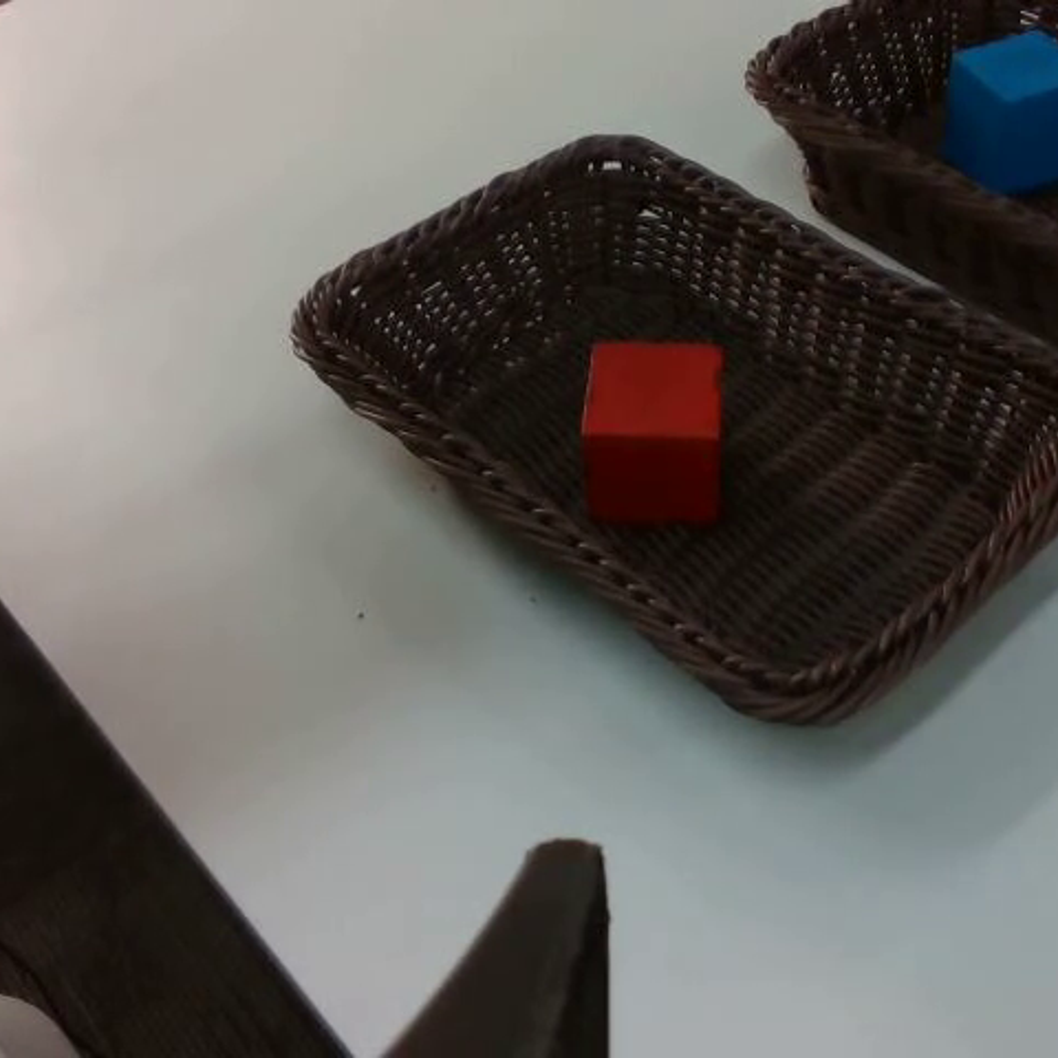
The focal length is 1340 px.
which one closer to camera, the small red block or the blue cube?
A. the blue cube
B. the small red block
B. the small red block
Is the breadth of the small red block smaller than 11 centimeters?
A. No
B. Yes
B. Yes
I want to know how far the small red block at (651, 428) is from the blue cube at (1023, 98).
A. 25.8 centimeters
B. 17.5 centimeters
A. 25.8 centimeters
